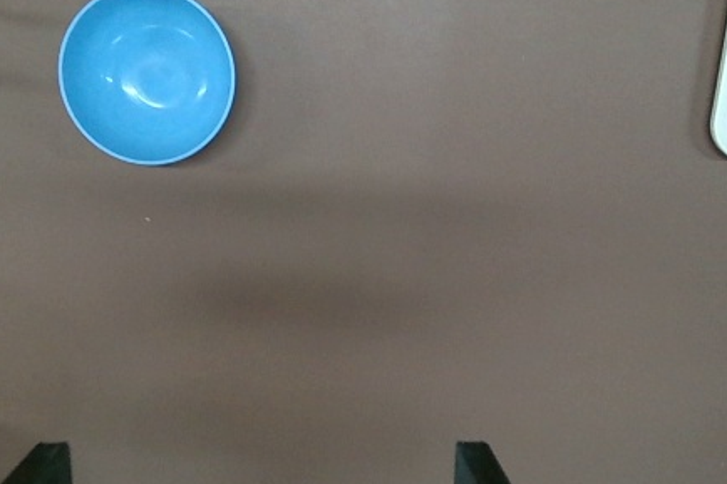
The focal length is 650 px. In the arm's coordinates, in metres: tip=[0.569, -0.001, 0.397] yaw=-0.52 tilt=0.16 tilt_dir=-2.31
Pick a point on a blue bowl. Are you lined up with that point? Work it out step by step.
Blue bowl: pixel (146, 64)
Where the gripper would land: (311, 166)
Error right in the image ~ -0.134 m
Error up in the image ~ 0.088 m
Image right, in the arm's axes = (cos(yaw), sin(yaw)) = (cos(-0.52), sin(-0.52)) = (0.868, -0.497)
Image up, in the arm's axes = (-sin(yaw), cos(yaw)) = (0.497, 0.868)
Move = error right * image right + error up * image up = -0.134 * (0.868, -0.497) + 0.088 * (0.497, 0.868) = (-0.073, 0.143) m
Goal = tip + move = (0.569, -0.001) + (-0.073, 0.143) = (0.496, 0.142) m
Length of the move = sqrt((-0.073)**2 + 0.143**2) = 0.161 m
Lined up (within 0.02 m)? 0.161 >= 0.02, so no
